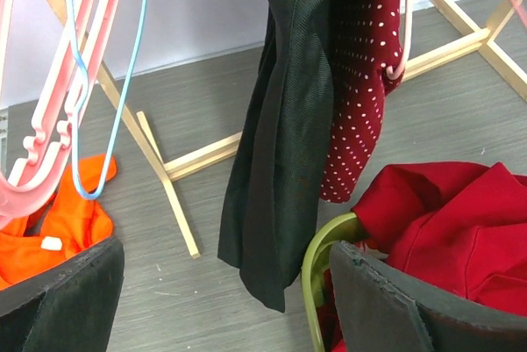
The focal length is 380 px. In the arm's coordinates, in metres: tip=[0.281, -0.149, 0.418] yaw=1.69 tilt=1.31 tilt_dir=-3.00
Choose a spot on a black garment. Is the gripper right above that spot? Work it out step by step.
Black garment: at (269, 210)
Spot straight below the gripper: (251, 324)
Error right in the image ≈ 0.022 m
Error up in the image ≈ 0.057 m
Image right, in the arm's axes = (cos(yaw), sin(yaw)) = (cos(1.69), sin(1.69)) = (-0.119, 0.993)
Image up, in the arm's axes = (-sin(yaw), cos(yaw)) = (-0.993, -0.119)
Move = error right × image right + error up × image up = 0.022 × (-0.119, 0.993) + 0.057 × (-0.993, -0.119) = (-0.059, 0.015) m
Goal = tip + move = (0.281, -0.149) + (-0.059, 0.015) = (0.222, -0.134) m
Length of the move = √((-0.059)² + 0.015²) = 0.061 m
Lined up (within 0.02 m)? 0.061 ≥ 0.02, so no
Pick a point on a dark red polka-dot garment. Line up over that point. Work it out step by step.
Dark red polka-dot garment: at (365, 3)
Spot straight below the gripper: (251, 324)
Error right in the image ≈ 0.099 m
Error up in the image ≈ 0.197 m
Image right, in the arm's axes = (cos(yaw), sin(yaw)) = (cos(1.69), sin(1.69)) = (-0.119, 0.993)
Image up, in the arm's axes = (-sin(yaw), cos(yaw)) = (-0.993, -0.119)
Move = error right × image right + error up × image up = 0.099 × (-0.119, 0.993) + 0.197 × (-0.993, -0.119) = (-0.207, 0.075) m
Goal = tip + move = (0.281, -0.149) + (-0.207, 0.075) = (0.074, -0.074) m
Length of the move = √((-0.207)² + 0.075²) = 0.220 m
Lined up to begin with (within 0.02 m)? 0.220 ≥ 0.02, so no
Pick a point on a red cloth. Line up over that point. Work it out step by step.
Red cloth: at (484, 230)
Spot straight below the gripper: (251, 324)
Error right in the image ≈ 0.194 m
Error up in the image ≈ 0.047 m
Image right, in the arm's axes = (cos(yaw), sin(yaw)) = (cos(1.69), sin(1.69)) = (-0.119, 0.993)
Image up, in the arm's axes = (-sin(yaw), cos(yaw)) = (-0.993, -0.119)
Move = error right × image right + error up × image up = 0.194 × (-0.119, 0.993) + 0.047 × (-0.993, -0.119) = (-0.070, 0.187) m
Goal = tip + move = (0.281, -0.149) + (-0.070, 0.187) = (0.211, 0.038) m
Length of the move = √((-0.070)² + 0.187²) = 0.200 m
Lined up to begin with (within 0.02 m)? 0.200 ≥ 0.02, so no
